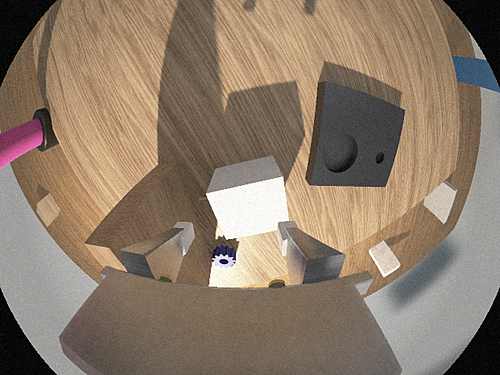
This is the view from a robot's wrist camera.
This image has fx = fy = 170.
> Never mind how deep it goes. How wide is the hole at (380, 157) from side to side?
0.7 inches
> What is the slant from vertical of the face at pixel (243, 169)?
0°
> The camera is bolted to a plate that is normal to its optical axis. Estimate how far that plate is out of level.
29°
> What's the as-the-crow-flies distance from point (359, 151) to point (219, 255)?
9.9 inches
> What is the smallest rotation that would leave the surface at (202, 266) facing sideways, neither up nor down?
0°
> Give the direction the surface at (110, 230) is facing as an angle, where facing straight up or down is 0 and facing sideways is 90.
90°
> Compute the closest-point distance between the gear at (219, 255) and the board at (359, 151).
6.5 inches
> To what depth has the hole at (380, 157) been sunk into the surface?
0.3 inches
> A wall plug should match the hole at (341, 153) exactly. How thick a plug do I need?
2.0 inches
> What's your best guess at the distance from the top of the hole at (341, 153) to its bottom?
0.4 inches
